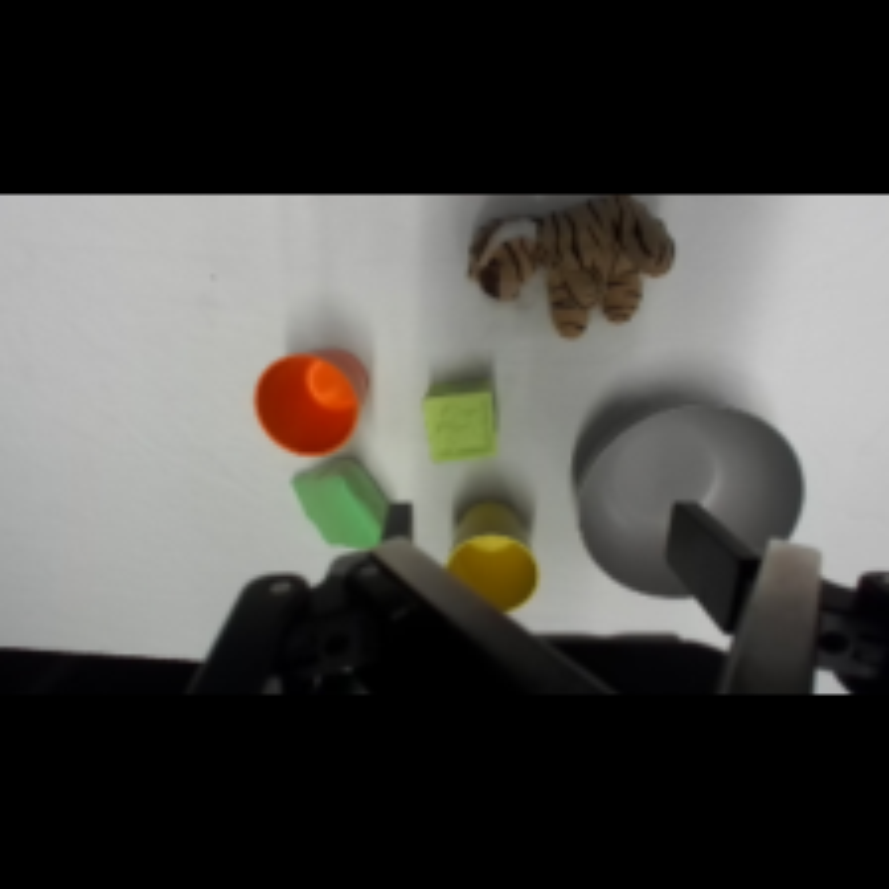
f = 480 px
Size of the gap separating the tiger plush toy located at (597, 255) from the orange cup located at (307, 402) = 112 mm
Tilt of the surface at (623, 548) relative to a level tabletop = 60 degrees
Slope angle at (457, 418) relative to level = 1 degree
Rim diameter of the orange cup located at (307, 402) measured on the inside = 75 mm
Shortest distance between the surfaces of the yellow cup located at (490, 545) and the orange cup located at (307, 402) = 122 mm
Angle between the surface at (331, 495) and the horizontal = 27 degrees
